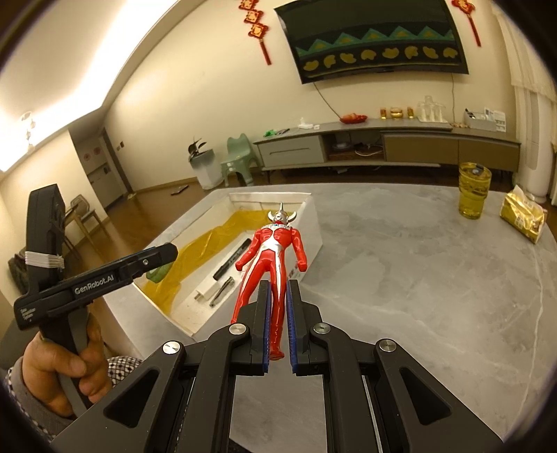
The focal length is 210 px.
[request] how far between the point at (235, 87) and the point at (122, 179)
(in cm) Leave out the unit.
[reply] 444.9
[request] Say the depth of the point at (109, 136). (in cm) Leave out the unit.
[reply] 384.4
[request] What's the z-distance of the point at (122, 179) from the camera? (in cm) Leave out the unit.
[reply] 449.0
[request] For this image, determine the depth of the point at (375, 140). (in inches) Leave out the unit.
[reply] 63.8
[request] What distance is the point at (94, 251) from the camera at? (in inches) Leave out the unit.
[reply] 96.0
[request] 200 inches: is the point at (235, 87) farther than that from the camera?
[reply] no
